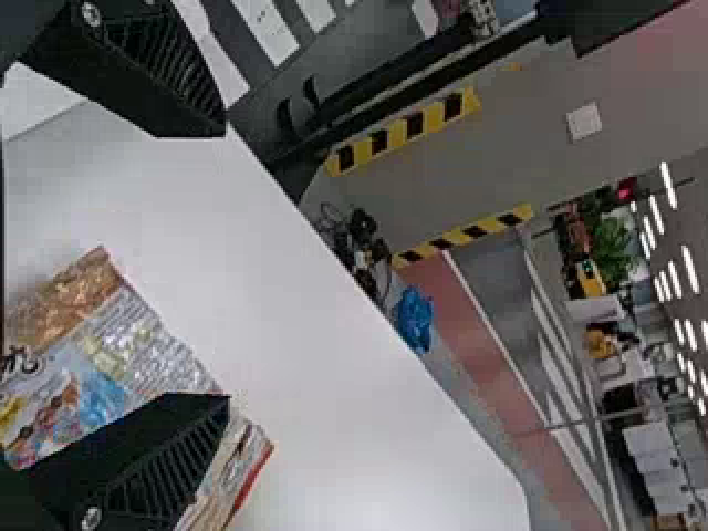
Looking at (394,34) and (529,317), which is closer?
(394,34)

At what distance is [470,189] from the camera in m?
2.268

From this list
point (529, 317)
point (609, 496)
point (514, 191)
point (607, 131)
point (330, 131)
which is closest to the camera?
point (330, 131)

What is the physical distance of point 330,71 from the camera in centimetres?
288.1

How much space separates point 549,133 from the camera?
2.034 m

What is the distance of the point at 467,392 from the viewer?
3.070 metres

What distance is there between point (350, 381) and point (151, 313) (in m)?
0.326

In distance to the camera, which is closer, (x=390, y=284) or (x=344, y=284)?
(x=344, y=284)

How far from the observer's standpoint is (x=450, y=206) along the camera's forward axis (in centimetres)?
234.2

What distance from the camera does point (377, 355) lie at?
70.7cm

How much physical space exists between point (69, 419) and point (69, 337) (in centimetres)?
4.7

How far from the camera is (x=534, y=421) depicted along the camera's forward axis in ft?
13.812

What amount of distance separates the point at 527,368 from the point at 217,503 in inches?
186.24

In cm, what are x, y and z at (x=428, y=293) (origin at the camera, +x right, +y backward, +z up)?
(47.4, -300.8, -17.5)

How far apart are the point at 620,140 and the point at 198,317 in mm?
2084

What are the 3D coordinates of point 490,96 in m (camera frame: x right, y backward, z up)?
(0.591, -2.024, 0.734)

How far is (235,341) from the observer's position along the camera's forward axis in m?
0.482

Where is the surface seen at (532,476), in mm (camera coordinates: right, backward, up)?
(1411, -3665, -1677)

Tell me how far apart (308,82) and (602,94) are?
145.0 centimetres

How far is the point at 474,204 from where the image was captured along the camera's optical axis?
7.557ft

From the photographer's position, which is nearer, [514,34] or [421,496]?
[421,496]

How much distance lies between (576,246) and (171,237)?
9.074 m

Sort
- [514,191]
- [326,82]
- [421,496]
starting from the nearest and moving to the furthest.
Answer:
[421,496], [514,191], [326,82]
